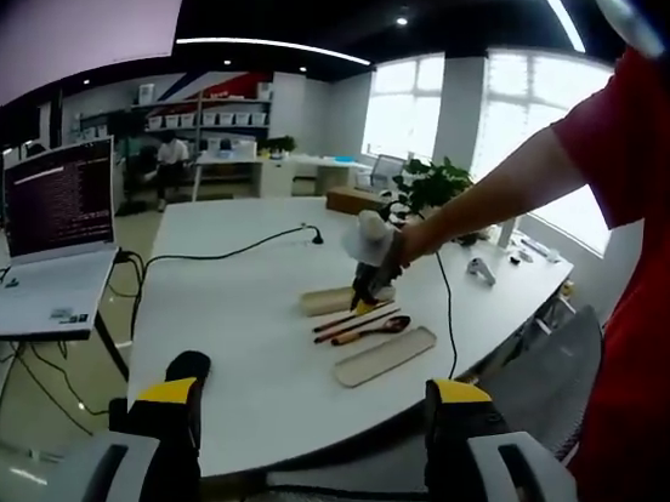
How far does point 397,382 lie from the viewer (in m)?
0.383

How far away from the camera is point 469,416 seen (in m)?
0.069

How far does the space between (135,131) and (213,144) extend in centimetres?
155.7

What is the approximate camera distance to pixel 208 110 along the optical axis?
145.21 inches

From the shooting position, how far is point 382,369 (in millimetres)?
405

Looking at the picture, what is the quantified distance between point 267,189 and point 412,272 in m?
2.602

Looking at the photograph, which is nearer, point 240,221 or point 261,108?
point 240,221

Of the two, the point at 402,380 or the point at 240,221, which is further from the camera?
the point at 240,221

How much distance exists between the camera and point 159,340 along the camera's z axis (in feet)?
1.224

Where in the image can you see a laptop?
(60, 233)

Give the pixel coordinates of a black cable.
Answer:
[220,257]

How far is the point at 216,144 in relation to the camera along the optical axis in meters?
3.534

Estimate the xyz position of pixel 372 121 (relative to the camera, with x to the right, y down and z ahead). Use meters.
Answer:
(0.701, -2.426, 4.359)

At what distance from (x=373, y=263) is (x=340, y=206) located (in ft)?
2.863

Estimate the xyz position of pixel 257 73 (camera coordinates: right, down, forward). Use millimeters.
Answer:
(-1451, -3485, 3962)

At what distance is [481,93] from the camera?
2.320 metres

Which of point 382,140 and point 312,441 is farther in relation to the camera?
point 382,140

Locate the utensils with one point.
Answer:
[369,329]

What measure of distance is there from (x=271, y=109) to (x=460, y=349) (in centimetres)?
495.3

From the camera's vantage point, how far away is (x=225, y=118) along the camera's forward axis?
3.773 m
